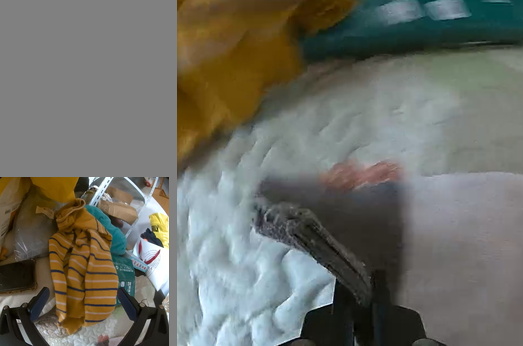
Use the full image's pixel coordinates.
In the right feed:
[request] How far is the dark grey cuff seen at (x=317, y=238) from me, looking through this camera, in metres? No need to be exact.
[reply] Around 0.11 m.
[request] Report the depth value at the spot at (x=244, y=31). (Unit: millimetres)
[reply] Around 176 mm.
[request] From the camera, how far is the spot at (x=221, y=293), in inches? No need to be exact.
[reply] Around 6 in.
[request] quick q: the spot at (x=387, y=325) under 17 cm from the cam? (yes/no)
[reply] Yes.
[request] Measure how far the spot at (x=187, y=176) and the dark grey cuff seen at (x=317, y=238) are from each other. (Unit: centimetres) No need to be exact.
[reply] Around 11 cm.
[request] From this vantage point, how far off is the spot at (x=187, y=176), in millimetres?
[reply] Around 184 mm.
